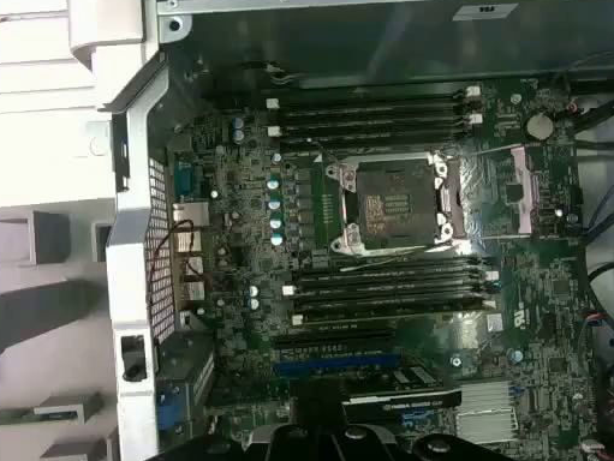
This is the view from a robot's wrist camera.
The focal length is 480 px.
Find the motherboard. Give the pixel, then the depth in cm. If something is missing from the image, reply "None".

(266, 287), 36 cm

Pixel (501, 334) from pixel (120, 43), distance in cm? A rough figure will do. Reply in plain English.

Roughly 32 cm.

